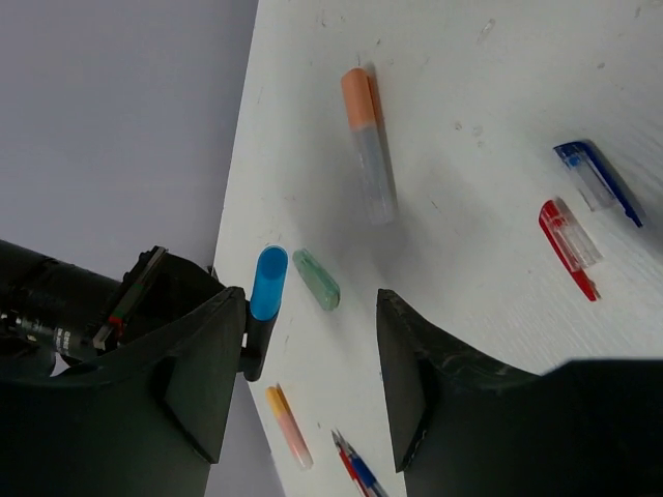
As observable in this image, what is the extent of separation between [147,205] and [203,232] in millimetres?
134

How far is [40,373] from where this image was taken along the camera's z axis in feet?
0.988

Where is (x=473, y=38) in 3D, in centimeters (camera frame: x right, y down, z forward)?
(8.5, -12.1, 22.9)

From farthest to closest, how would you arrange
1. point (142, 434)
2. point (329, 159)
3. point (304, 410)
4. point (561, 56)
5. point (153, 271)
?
point (304, 410) → point (329, 159) → point (153, 271) → point (561, 56) → point (142, 434)

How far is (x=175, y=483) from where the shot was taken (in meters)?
0.084

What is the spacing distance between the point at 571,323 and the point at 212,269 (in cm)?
70.1

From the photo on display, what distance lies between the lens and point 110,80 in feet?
1.715

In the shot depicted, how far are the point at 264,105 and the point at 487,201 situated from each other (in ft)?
1.093

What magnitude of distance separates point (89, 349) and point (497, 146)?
26.1 centimetres

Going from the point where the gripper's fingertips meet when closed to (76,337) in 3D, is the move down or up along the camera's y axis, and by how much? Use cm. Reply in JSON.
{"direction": "down", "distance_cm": 3.5}

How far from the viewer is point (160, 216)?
28.83 inches

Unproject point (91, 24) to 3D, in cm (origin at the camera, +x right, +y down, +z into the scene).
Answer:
(-27.1, -26.6, 46.9)

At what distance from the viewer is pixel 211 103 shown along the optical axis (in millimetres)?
607

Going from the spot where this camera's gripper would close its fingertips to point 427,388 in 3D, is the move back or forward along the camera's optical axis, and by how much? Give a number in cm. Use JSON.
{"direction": "back", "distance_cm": 7.7}

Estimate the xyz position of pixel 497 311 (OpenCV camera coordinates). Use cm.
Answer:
(10.3, 3.5, 24.1)

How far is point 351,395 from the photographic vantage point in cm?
40.4

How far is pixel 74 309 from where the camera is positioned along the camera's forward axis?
0.250 m

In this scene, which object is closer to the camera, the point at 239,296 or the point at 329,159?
the point at 239,296

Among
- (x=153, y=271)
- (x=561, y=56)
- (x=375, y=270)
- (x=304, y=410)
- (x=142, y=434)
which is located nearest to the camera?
(x=142, y=434)

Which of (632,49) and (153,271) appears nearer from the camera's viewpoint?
(632,49)

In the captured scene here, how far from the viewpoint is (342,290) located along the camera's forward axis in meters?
0.390

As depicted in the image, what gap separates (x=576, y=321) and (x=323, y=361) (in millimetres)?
287

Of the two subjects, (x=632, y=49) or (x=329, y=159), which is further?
(x=329, y=159)

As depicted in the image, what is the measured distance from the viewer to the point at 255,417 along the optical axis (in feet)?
2.328

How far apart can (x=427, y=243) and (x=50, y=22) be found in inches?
19.09

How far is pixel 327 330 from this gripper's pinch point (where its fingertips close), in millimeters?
285

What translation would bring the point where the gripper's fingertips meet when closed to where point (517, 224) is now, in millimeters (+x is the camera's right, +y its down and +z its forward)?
(111, -32, 72)
